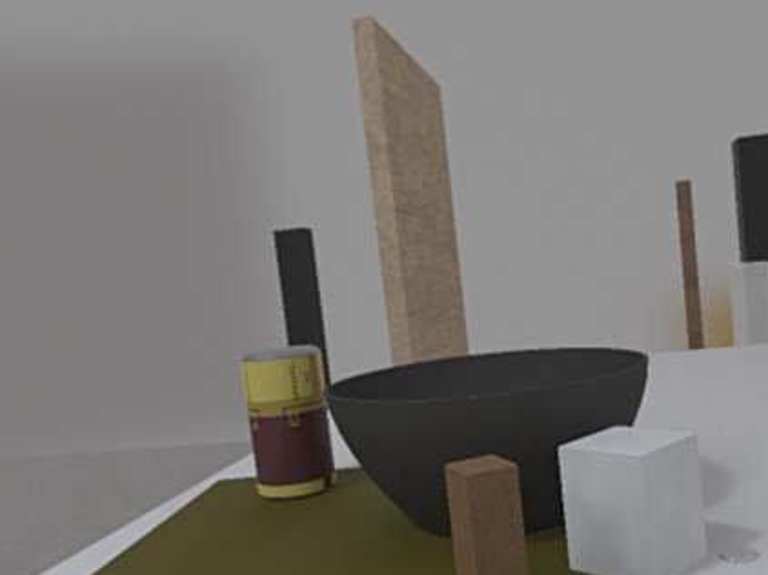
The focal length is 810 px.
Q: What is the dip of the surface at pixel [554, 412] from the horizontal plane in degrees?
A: about 77°
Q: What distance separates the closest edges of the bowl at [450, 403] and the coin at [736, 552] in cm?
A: about 8.8cm
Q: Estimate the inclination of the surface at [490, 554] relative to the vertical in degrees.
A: about 0°
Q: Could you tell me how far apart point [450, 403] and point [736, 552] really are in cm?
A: about 17.9cm
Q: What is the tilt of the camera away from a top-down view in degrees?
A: about 89°
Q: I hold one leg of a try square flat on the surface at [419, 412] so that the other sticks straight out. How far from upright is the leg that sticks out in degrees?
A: about 82°
